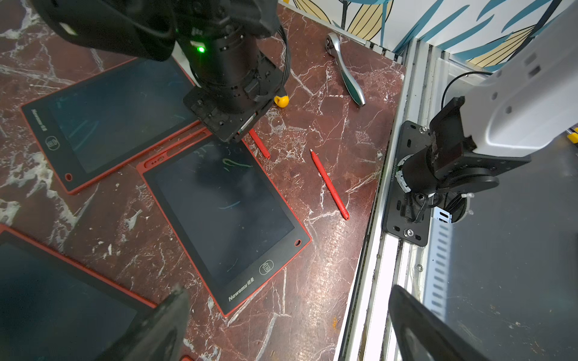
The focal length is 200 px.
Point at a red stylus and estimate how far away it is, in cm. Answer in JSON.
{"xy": [314, 155], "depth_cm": 32.8}
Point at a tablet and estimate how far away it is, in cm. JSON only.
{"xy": [241, 233], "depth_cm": 27.8}
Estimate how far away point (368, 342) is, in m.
0.268
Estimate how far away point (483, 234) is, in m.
0.336
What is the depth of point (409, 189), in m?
0.318
